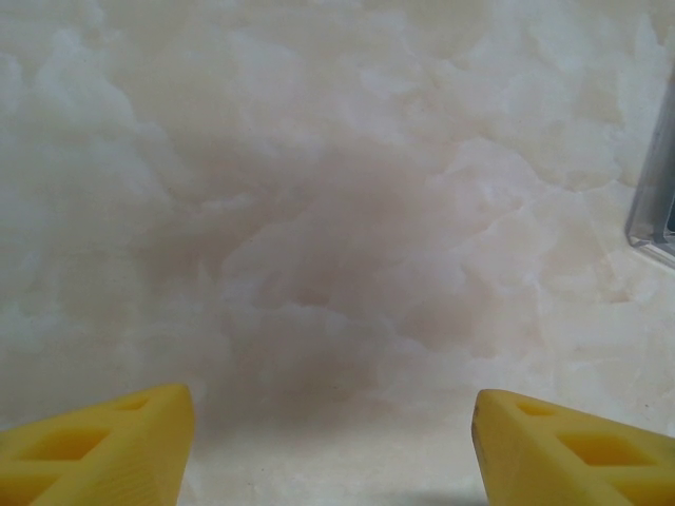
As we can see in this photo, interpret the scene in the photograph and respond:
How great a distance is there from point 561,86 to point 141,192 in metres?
0.153

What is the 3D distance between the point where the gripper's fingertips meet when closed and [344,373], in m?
0.033

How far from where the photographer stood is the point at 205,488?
115 millimetres

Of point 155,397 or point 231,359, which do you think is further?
point 231,359

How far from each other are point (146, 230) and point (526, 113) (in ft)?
0.449

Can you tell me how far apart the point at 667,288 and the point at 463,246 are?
0.270 feet

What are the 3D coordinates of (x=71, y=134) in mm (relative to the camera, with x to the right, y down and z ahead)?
(-77, -36, 121)

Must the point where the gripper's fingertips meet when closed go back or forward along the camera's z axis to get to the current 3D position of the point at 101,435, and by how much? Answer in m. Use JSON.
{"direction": "back", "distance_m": 0.024}

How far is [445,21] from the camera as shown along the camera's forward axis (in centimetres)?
14.9

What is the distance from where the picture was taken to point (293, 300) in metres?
0.127

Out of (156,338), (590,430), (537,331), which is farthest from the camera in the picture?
(537,331)

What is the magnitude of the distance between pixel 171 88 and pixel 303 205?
0.055 m

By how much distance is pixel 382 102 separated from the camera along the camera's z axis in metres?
0.141

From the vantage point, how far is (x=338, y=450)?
0.123 meters

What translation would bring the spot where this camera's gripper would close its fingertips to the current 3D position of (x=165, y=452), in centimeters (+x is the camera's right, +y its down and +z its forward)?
(-3.3, 0.4, -1.4)

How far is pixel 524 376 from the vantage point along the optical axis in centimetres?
13.7

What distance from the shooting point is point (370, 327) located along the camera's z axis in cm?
13.0

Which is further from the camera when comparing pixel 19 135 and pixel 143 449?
pixel 19 135

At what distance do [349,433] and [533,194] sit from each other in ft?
0.337

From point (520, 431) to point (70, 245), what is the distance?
0.400ft

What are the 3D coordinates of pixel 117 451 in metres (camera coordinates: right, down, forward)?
(-0.033, 0.030, 0.064)

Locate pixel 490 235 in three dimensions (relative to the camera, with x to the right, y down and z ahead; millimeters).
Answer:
(55, -7, 141)

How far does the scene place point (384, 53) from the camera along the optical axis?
14.3 cm

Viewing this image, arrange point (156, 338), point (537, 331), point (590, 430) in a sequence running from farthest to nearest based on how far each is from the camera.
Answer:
point (537, 331)
point (156, 338)
point (590, 430)

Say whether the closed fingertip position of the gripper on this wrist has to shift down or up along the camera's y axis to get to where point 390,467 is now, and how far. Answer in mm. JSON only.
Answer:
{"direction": "down", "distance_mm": 30}

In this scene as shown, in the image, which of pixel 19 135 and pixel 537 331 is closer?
pixel 19 135

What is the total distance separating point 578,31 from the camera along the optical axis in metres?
0.159
